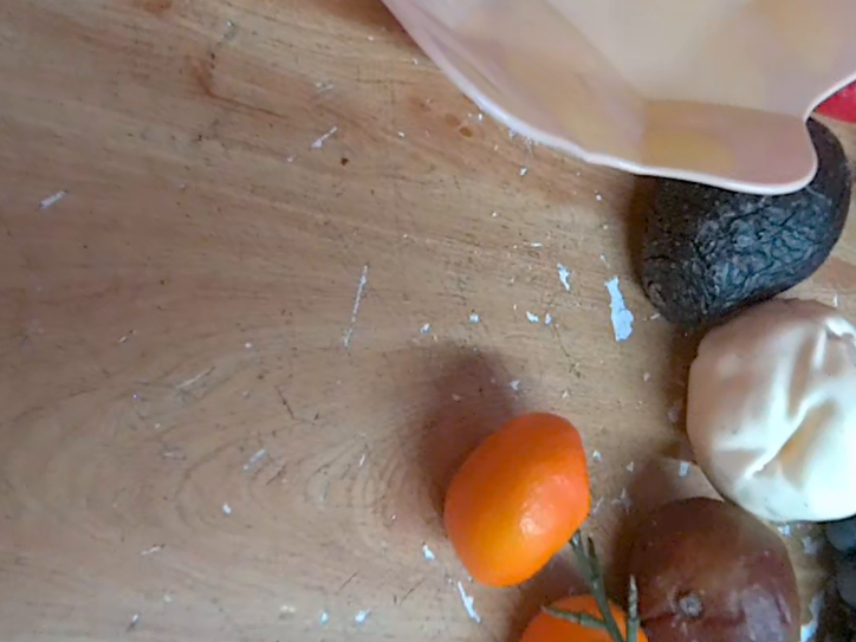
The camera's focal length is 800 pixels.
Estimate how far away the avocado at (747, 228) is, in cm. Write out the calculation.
Physical size ≈ 7.1 cm
Opposite edges: (638, 270), (849, 189)
Size in pixels = √((849 - 638)² + (270 - 189)²) = 226 px
Distance from the camera = focal length · physical size / size in pixels = 800 · 7.1 / 226 = 25.1 cm
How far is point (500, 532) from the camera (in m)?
0.20
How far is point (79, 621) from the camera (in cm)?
17.0
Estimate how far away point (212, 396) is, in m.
0.19
